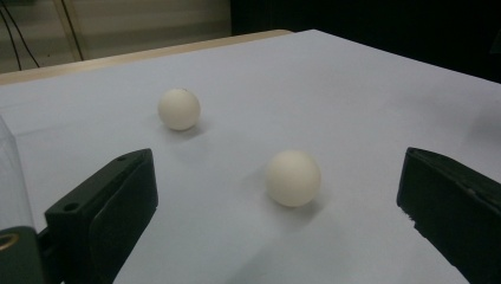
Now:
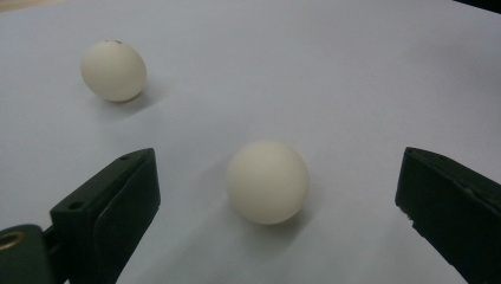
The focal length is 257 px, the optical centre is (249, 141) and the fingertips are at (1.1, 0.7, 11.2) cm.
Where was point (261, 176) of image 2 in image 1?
[289, 170]
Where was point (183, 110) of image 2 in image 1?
[226, 137]
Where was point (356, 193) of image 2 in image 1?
[359, 194]
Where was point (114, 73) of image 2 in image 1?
[181, 109]
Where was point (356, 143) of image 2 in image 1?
[360, 161]
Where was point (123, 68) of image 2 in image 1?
[185, 106]
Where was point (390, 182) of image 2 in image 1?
[390, 190]
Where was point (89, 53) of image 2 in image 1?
[164, 96]
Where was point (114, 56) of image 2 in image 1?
[180, 98]
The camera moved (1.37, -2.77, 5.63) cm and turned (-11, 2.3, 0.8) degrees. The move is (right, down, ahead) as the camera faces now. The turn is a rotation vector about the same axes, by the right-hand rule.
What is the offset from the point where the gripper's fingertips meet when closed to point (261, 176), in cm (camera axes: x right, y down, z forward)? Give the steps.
In image 1: (289, 170)
Lens distortion: small
Without the rotation = (289, 170) rotated by (11, -2.3, -0.8) degrees = (278, 120)
Shift in y = 120 - 176 = -56 px
Pixels from centre = 120 - 141 = -21 px
Depth = (focal length * move down - pixels from centre * move ahead) / shift = (257 * (-2.77) - (-21) * 5.63) / (-56) = (-711.89 - (-118.23)) / (-56) = -593.66 / (-56) = 10.6 cm
Right of the camera = (x - centre x) * depth / focal length = (261 - 249) * 10.6 / 257 = 0.5 cm
Down from the camera = (y - centre y) * depth / focal length = (176 - 141) * 10.6 / 257 = 1.4 cm
Offset = (right, down, depth) - fingertips = (0.5, 1.4, 10.6) - (1.1, 0.7, 11.2) = (-0.6, 0.7, -0.6) cm
If I closed now, would that point be between the fingertips? yes
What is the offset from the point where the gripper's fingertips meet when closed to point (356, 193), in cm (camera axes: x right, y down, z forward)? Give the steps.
In image 1: (359, 194)
Lens distortion: small
Without the rotation = (359, 194) rotated by (11, -2.3, -0.8) degrees = (345, 142)
Shift in y = 142 - 193 = -51 px
Pixels from centre = 142 - 141 = 1 px
Depth = (focal length * move down - pixels from centre * move ahead) / shift = (257 * (-2.77) - 1 * 5.63) / (-51) = (-711.89 - 5.63) / (-51) = -717.52 / (-51) = 14.1 cm
Right of the camera = (x - centre x) * depth / focal length = (356 - 249) * 14.1 / 257 = 5.9 cm
Down from the camera = (y - centre y) * depth / focal length = (193 - 141) * 14.1 / 257 = 2.9 cm
Offset = (right, down, depth) - fingertips = (5.9, 2.9, 14.1) - (1.1, 0.7, 11.2) = (4.8, 2.2, 2.9) cm
If I closed now, would that point be between the fingertips? no
